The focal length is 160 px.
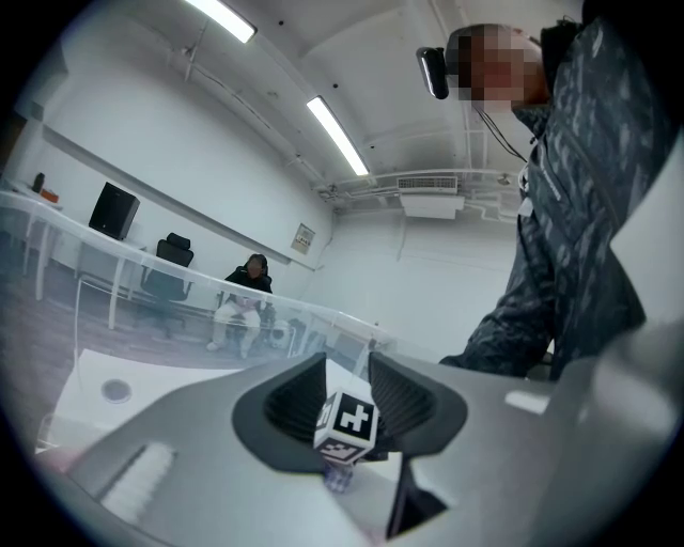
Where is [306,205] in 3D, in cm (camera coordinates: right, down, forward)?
(-80.1, -137.8, 311.6)

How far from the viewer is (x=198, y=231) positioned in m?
1.821

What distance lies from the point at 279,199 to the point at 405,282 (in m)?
2.644

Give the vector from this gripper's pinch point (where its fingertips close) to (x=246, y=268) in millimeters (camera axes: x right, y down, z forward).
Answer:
(-1205, -104, 1666)

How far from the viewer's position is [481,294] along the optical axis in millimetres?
1933

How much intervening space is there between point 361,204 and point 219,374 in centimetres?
368.3

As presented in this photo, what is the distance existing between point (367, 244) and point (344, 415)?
315.3cm

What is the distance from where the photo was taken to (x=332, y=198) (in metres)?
3.278

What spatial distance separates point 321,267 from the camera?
3586 millimetres

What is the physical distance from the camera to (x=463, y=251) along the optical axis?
2241 millimetres

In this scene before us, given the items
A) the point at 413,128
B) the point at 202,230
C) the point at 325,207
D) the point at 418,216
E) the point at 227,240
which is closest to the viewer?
the point at 413,128

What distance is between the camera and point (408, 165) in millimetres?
2262

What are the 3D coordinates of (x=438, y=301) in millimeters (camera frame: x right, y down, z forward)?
(1412, 440, 2232)

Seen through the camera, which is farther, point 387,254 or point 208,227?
point 387,254

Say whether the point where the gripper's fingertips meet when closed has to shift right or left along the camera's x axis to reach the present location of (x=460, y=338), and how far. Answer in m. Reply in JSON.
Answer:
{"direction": "right", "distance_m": 1.620}

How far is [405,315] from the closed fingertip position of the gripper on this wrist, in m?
2.564

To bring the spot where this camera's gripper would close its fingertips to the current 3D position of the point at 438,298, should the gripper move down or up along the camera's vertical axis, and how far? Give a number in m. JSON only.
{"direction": "down", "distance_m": 0.339}

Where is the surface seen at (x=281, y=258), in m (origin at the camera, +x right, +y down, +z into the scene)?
(-1.242, -0.290, 3.017)

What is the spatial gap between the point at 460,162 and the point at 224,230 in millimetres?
3668

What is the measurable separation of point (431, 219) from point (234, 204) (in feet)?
10.897

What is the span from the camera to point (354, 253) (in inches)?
128.59

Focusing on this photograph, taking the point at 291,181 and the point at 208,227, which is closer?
the point at 208,227

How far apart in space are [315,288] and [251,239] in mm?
1633

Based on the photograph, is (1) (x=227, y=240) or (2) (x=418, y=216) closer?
(1) (x=227, y=240)

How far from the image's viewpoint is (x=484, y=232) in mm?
2121

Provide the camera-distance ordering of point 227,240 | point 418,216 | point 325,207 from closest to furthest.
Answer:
1. point 227,240
2. point 418,216
3. point 325,207

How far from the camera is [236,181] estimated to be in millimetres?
2015
